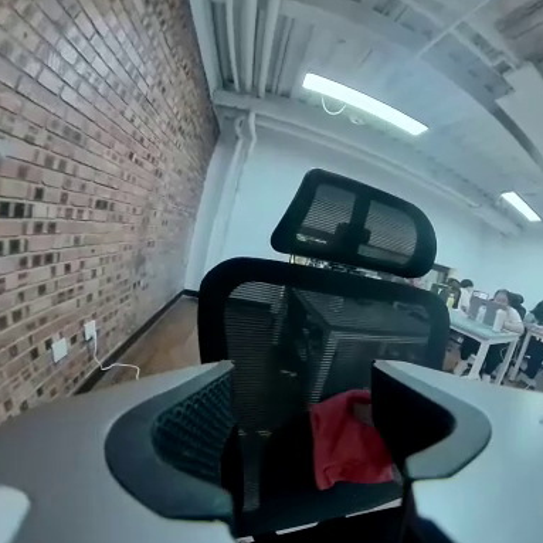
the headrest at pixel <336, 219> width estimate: 16.6 cm.
